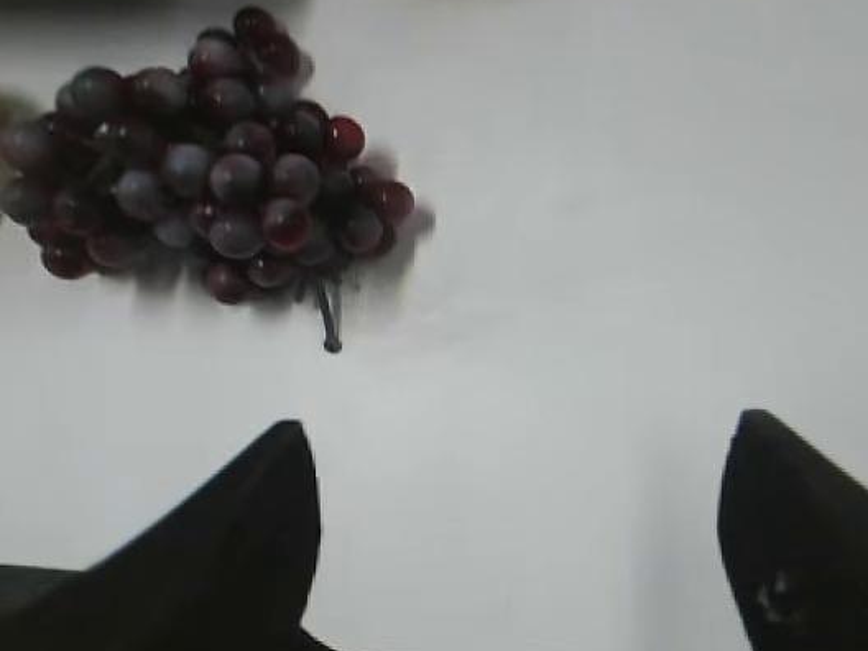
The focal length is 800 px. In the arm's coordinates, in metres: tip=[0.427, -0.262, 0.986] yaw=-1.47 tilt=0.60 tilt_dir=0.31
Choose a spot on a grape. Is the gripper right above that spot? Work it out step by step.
Grape: at (235, 237)
Going straight down, the gripper lands at: (583, 458)
Gap right in the image ≈ -0.108 m
Gap up in the image ≈ 0.073 m
Image right, in the arm's axes = (cos(yaw), sin(yaw)) = (cos(-1.47), sin(-1.47)) = (0.101, -0.995)
Image up, in the arm's axes = (-sin(yaw), cos(yaw)) = (0.995, 0.101)
Move = gap right × image right + gap up × image up = -0.108 × (0.101, -0.995) + 0.073 × (0.995, 0.101) = (0.062, 0.115) m
Target = tip + move = (0.427, -0.262) + (0.062, 0.115) = (0.489, -0.147) m
Length of the move = √(0.062² + 0.115²) = 0.131 m
Lined up (within 0.02 m)? 0.131 ≥ 0.02, so no
